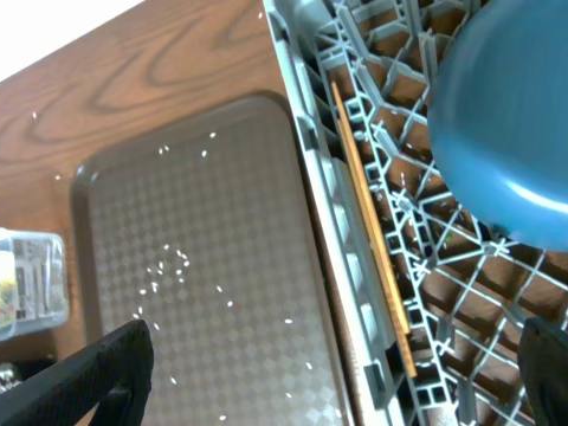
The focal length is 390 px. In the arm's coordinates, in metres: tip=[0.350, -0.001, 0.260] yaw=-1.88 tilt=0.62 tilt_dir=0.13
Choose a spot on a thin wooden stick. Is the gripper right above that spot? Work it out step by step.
Thin wooden stick: at (393, 296)
Going straight down, the gripper lands at: (424, 284)
Offset right in the image ≈ -0.024 m
Offset up in the image ≈ -0.009 m
Image right, in the arm's axes = (cos(yaw), sin(yaw)) = (cos(-1.88), sin(-1.88)) = (-0.304, -0.953)
Image up, in the arm's axes = (-sin(yaw), cos(yaw)) = (0.953, -0.304)
Move = offset right × image right + offset up × image up = -0.024 × (-0.304, -0.953) + (-0.009) × (0.953, -0.304) = (-0.001, 0.026) m
Goal = tip + move = (0.350, -0.001) + (-0.001, 0.026) = (0.349, 0.025) m
Distance to move = √((-0.001)² + 0.026²) = 0.026 m
Lined up (within 0.02 m)? 0.026 ≥ 0.02, so no
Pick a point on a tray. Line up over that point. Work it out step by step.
Tray: at (195, 246)
Going straight down, the gripper lands at: (424, 284)
Offset right in the image ≈ -0.244 m
Offset up in the image ≈ 0.034 m
Image right, in the arm's axes = (cos(yaw), sin(yaw)) = (cos(-1.88), sin(-1.88)) = (-0.304, -0.953)
Image up, in the arm's axes = (-sin(yaw), cos(yaw)) = (0.953, -0.304)
Move = offset right × image right + offset up × image up = -0.244 × (-0.304, -0.953) + 0.034 × (0.953, -0.304) = (0.107, 0.222) m
Goal = tip + move = (0.350, -0.001) + (0.107, 0.222) = (0.457, 0.221) m
Distance to move = √(0.107² + 0.222²) = 0.246 m
Lined up to begin with (within 0.02 m)? 0.246 ≥ 0.02, so no
